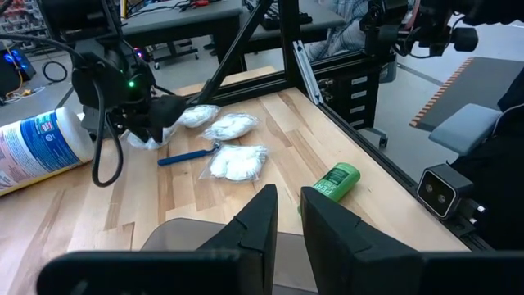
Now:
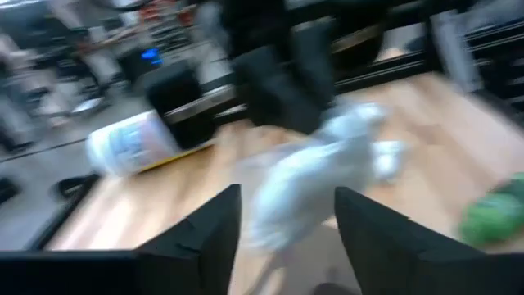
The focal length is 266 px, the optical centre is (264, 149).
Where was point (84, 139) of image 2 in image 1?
out of view
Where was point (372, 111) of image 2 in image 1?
[246, 121]
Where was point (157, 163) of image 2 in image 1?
[20, 185]
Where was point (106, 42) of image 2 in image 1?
out of view
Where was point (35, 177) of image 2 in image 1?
out of view
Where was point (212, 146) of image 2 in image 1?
[91, 161]
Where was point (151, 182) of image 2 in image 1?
[12, 207]
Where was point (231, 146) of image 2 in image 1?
[112, 160]
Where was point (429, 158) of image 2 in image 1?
[286, 157]
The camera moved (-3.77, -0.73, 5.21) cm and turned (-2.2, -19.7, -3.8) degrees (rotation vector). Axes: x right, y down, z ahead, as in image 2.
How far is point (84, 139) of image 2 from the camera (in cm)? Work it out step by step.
Same point in image 1: out of view, so can't triangulate
Estimated depth ≈ 318.6 cm
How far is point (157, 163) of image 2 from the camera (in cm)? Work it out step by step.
Same point in image 1: (20, 185)
Lens distortion: small
Without the rotation = (20, 185) rotated by (2.2, 19.7, 3.8) degrees = (151, 158)
Disparity in x = 151 − 157 = -6 px, too small to triangulate
Estimated depth ≈ 51.0 cm
